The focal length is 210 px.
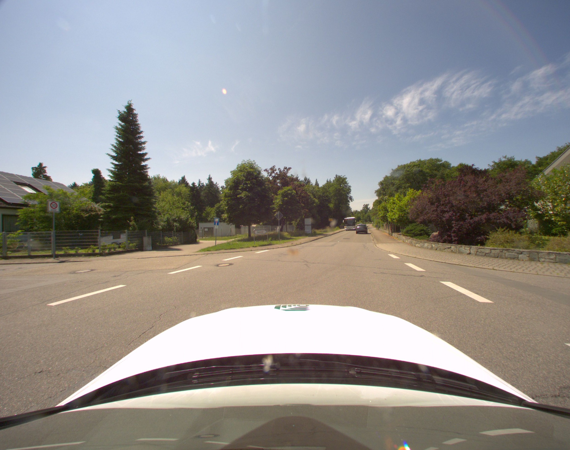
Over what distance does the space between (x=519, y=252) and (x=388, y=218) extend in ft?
48.7

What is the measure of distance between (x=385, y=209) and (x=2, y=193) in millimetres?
35920

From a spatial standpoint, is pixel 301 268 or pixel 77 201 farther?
pixel 77 201

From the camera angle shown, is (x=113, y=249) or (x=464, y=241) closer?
(x=464, y=241)

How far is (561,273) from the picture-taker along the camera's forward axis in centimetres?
644

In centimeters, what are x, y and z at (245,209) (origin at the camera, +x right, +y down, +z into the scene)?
(-489, -160, 2386)

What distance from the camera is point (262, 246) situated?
55.8ft

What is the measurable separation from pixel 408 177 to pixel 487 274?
3148 inches

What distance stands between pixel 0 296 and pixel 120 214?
15.7m

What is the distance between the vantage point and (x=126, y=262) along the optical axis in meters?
10.6

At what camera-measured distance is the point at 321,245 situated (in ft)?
55.4

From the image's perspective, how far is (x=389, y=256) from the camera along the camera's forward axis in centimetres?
1017

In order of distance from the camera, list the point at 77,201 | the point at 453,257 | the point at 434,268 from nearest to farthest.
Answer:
the point at 434,268 → the point at 453,257 → the point at 77,201

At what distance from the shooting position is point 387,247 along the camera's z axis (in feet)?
45.5

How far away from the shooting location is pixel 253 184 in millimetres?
24690

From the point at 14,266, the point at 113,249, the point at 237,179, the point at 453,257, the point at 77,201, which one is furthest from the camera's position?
the point at 237,179

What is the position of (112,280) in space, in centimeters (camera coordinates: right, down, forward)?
(-556, 178, 673)

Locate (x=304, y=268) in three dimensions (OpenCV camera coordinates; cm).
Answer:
(54, 156, 749)

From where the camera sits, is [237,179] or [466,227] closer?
[466,227]

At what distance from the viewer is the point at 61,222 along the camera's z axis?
17331 millimetres

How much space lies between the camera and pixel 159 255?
12.8 m

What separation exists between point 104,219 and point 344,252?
20369mm

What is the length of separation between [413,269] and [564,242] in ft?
23.1
